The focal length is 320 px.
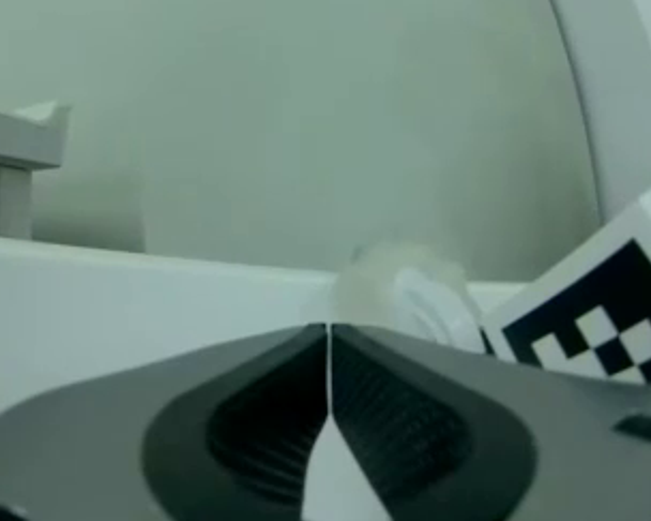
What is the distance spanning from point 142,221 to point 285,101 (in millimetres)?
293

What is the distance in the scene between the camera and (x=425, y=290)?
21.5 centimetres

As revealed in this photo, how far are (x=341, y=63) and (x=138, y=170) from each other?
0.37 metres

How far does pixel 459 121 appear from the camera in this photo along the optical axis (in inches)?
17.79

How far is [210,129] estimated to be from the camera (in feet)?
1.47

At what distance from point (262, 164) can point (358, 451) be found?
417mm

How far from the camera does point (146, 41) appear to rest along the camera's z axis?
42.6 cm

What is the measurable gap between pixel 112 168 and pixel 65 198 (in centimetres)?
11.0

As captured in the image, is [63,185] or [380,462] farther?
[63,185]

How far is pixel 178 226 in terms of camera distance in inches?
18.45

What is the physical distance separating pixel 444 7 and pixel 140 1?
56.1 cm

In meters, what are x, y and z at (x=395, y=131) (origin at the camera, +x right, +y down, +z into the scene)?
(0.107, -0.191, 0.453)

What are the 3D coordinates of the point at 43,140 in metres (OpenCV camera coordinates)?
(-0.319, -0.113, 0.278)

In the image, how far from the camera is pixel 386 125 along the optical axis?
45.1cm

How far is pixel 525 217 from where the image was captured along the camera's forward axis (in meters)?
0.47

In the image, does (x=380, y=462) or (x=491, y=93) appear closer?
(x=380, y=462)

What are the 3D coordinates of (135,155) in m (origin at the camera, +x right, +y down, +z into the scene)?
(-0.305, -0.153, 0.454)

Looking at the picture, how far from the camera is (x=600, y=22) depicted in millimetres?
350

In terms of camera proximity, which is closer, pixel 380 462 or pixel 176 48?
pixel 380 462

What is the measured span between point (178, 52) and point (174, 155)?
17.8cm

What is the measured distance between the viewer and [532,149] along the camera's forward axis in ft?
1.51
